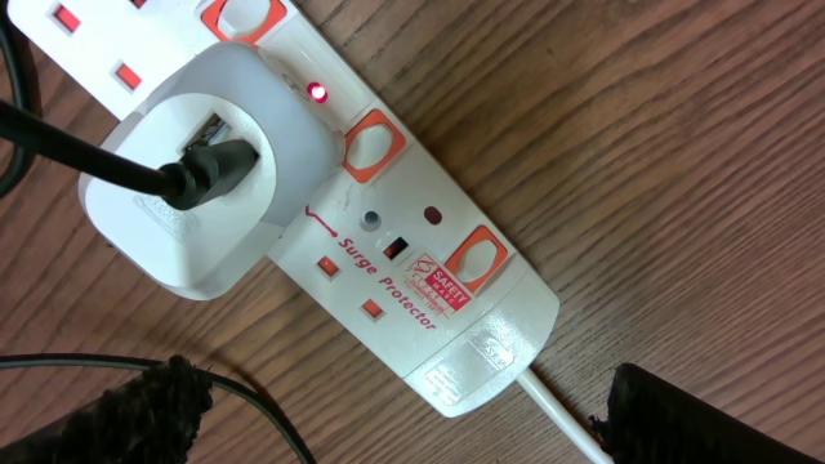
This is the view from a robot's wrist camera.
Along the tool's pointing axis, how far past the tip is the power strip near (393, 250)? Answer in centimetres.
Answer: 5.7 cm
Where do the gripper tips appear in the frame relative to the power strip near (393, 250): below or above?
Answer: below
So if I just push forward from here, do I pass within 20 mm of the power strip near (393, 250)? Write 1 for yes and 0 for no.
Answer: 1
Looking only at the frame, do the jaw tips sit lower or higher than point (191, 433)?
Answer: higher
